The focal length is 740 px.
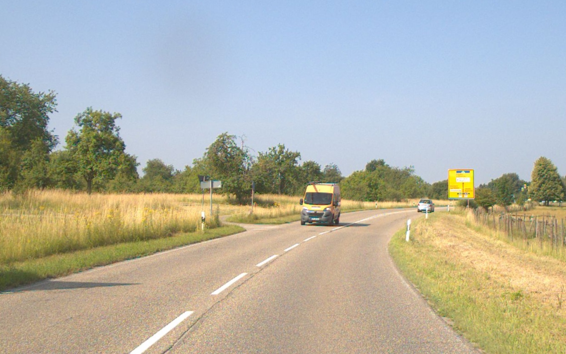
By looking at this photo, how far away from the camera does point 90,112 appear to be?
67.1 meters

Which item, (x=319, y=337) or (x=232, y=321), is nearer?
(x=319, y=337)

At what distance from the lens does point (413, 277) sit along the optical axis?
1565 centimetres

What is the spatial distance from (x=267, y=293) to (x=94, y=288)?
3.11 m

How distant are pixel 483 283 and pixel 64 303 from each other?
25.8 ft

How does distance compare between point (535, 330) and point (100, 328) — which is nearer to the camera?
point (535, 330)

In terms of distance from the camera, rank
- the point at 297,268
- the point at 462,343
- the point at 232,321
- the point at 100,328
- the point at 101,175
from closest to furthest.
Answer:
the point at 462,343 → the point at 100,328 → the point at 232,321 → the point at 297,268 → the point at 101,175

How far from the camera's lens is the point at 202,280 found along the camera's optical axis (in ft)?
48.6

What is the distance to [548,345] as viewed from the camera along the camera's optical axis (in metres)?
7.52

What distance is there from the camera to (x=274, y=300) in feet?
38.4

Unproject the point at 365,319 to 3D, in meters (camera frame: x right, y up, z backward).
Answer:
(1.12, -1.84, -9.90)

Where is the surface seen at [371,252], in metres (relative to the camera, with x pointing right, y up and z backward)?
(2.95, -2.40, -24.41)

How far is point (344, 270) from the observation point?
17651 mm

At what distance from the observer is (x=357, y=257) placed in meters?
22.1

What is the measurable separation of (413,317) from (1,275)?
7710 millimetres

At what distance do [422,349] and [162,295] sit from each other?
18.6 feet

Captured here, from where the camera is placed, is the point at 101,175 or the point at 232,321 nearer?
the point at 232,321

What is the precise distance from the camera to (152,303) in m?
11.3

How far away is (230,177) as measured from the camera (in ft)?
252

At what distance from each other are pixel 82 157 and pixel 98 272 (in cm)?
5046

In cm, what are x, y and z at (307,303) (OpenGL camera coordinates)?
(38, -187, -1143)

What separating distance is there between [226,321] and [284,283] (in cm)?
486

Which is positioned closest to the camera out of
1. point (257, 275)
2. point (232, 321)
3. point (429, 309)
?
point (232, 321)
